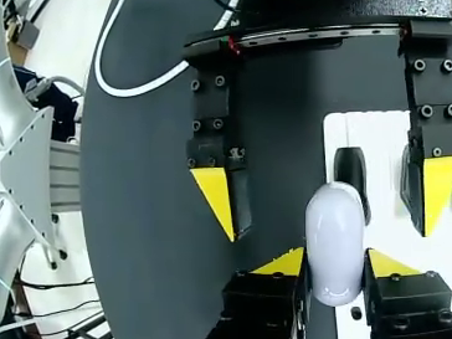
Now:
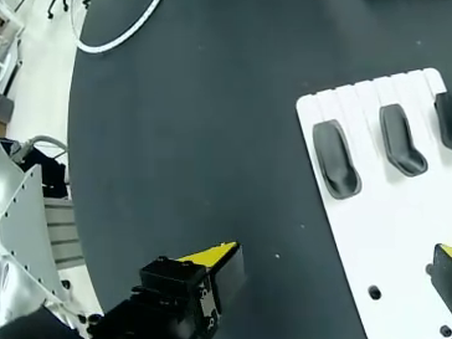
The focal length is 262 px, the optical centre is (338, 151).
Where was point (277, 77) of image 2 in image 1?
[310, 87]
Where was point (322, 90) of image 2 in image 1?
[352, 110]
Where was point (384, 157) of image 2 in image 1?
[397, 192]
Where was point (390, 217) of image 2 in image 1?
[388, 250]
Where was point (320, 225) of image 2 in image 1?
hidden
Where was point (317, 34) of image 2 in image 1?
[359, 49]
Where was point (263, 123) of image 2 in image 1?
[287, 131]
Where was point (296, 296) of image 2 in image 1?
hidden
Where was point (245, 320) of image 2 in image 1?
hidden
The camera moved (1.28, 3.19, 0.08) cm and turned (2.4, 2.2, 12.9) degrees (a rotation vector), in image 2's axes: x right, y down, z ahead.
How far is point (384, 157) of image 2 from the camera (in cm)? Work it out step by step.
In image 1: (397, 192)
Lens distortion: small
With the camera's turn undone = (397, 192) rotated by (-2.4, -2.2, -12.9) degrees = (396, 190)
Shift in y = 190 - 157 = 33 px
Pixels from centre = 190 - 151 = 39 px
Depth = (focal length × move down - pixels from centre × move ahead) / shift = (262 × 3.19 - 39 × 0.08) / 33 = (835.78 - 3.12) / 33 = 832.66 / 33 = 25.2 cm
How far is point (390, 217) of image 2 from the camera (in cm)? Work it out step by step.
In image 1: (388, 250)
Lens distortion: too large to triangulate
Estimated depth ≈ 23.9 cm
